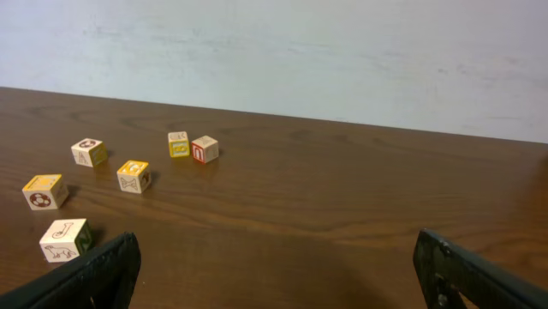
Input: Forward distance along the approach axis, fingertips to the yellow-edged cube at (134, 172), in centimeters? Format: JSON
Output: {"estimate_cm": 24.0}
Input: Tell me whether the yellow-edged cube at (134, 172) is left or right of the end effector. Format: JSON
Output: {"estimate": "left"}
